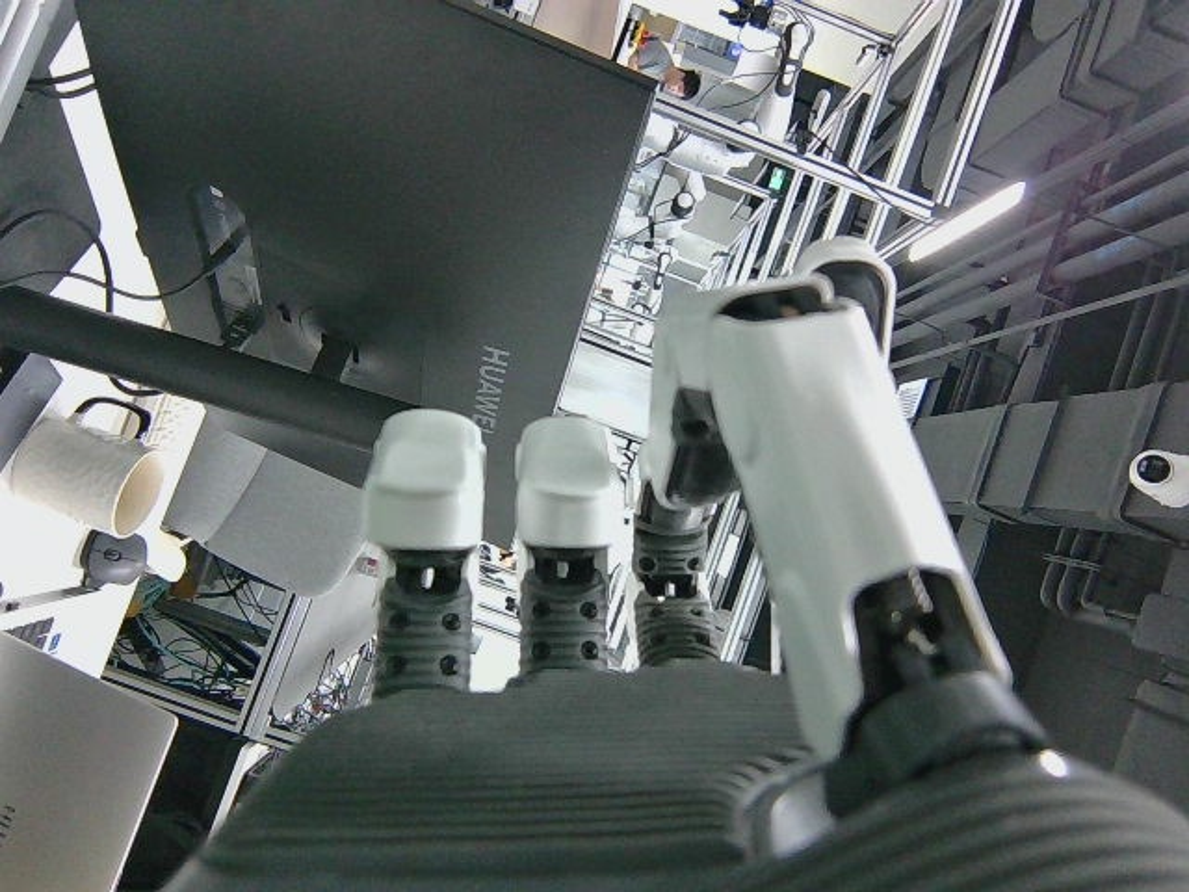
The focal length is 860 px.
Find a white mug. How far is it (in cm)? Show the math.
Location: (84, 474)
Edges: (31, 430), (161, 487)
Size in the image = sqrt((161 - 31)^2 + (487 - 430)^2) = 142 px
Real size: about 11.8 cm
Depth = focal length * real size / size in the image = 860 * 11.8 / 142 = 71.5 cm
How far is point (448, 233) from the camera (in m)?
0.505
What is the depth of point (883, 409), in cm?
9.7
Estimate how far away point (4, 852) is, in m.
0.678
